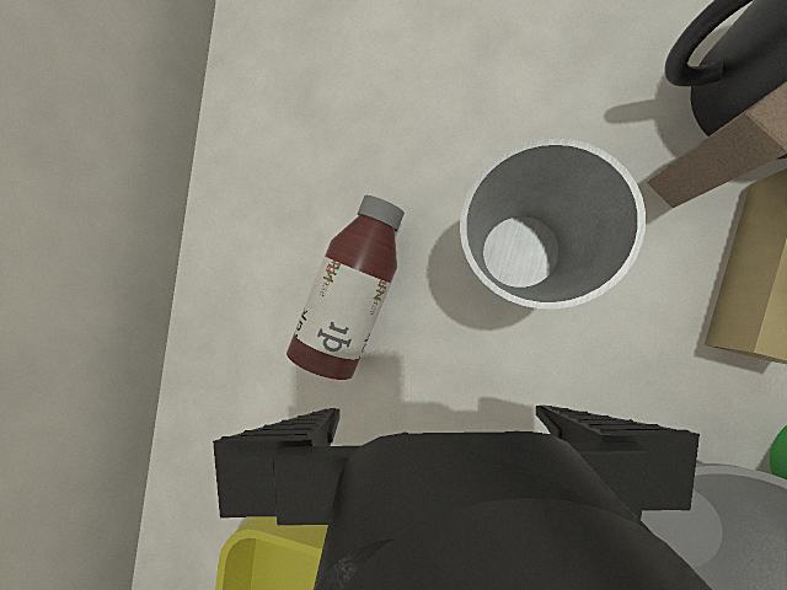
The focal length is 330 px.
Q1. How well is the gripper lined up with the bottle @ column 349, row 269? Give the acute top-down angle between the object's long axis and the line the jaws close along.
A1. 66°.

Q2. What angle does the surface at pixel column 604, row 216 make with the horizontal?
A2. 81°.

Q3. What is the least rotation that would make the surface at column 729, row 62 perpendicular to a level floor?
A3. 0°.

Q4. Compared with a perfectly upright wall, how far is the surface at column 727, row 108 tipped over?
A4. 2°.

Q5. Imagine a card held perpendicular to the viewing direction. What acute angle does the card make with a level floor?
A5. 13°.

